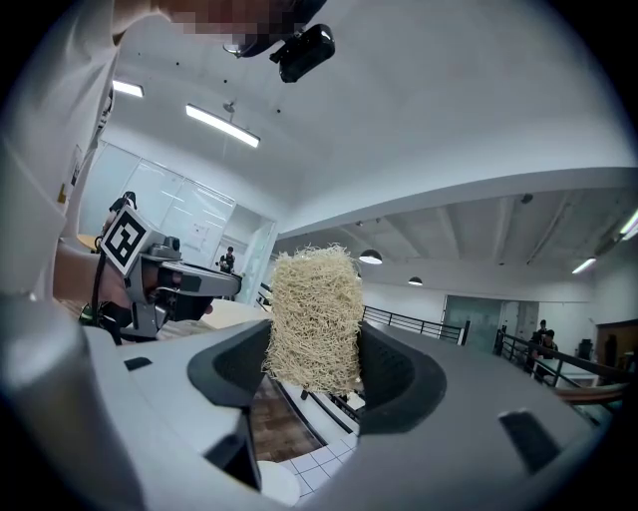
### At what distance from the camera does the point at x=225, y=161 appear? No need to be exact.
About 8 ft

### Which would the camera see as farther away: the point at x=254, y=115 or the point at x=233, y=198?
The point at x=233, y=198

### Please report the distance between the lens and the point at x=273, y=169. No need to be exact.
About 10 ft

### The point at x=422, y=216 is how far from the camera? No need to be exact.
About 10 ft

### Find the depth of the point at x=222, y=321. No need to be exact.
About 4 ft

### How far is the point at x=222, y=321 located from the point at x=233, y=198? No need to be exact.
About 8 ft

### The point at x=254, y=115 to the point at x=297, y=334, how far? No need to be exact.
About 10 ft

